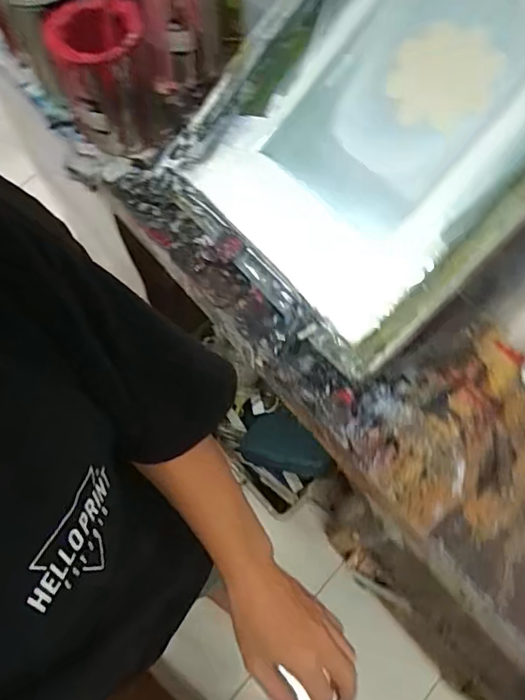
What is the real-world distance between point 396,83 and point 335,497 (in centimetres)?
88.8

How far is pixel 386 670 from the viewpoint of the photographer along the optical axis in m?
1.219

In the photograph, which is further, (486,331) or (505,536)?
(486,331)

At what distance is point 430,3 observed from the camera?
52.7 cm

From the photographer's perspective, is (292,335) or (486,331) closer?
(292,335)

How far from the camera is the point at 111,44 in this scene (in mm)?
612

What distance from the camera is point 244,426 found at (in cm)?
130.4

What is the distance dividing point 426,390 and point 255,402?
2.569ft

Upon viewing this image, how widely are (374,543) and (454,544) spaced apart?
34.2 cm

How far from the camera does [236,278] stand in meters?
0.617

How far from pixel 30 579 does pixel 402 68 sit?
62.0 cm

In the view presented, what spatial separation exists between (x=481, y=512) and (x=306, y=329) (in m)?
0.243

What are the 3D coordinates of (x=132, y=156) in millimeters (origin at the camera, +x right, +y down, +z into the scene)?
(-178, -264, 714)

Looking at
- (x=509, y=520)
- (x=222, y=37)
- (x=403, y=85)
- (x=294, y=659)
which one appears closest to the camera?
(x=294, y=659)

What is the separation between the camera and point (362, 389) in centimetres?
57.3

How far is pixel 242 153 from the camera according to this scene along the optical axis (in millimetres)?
621

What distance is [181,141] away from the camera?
632 millimetres

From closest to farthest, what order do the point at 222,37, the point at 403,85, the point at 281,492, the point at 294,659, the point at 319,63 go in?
1. the point at 294,659
2. the point at 403,85
3. the point at 319,63
4. the point at 222,37
5. the point at 281,492

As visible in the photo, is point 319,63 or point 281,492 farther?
point 281,492

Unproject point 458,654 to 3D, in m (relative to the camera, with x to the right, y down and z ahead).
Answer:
(0.289, 0.449, 0.781)

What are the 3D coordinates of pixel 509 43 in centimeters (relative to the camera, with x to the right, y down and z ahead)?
(24.4, -30.4, 52.1)

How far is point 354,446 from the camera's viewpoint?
546 mm

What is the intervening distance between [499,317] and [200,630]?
36.96 inches
